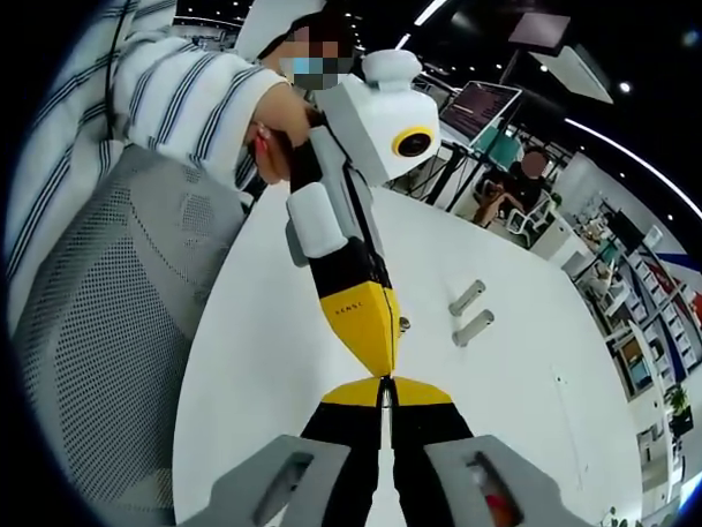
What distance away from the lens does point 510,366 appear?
29.6 cm

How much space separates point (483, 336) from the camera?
1.071ft

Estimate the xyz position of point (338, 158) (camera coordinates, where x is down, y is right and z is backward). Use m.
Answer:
(-0.057, -0.008, -0.124)

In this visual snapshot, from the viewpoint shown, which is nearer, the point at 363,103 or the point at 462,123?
the point at 363,103

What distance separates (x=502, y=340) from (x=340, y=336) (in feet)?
1.147

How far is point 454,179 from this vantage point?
74.31 inches

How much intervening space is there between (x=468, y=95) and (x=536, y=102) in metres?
1.200

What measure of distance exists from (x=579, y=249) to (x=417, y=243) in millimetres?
3588

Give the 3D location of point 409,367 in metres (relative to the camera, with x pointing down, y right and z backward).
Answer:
(0.117, 0.065, -0.252)

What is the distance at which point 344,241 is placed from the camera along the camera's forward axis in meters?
0.103

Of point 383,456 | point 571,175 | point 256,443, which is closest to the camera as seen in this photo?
point 256,443

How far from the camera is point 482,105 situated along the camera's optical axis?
1.731 feet

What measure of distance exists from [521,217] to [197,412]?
2.564m

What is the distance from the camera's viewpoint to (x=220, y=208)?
297 millimetres

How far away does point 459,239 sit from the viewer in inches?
20.68

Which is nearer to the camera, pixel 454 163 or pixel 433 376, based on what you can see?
pixel 433 376

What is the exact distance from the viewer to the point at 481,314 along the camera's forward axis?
0.269 metres

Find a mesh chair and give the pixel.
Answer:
(95, 336)
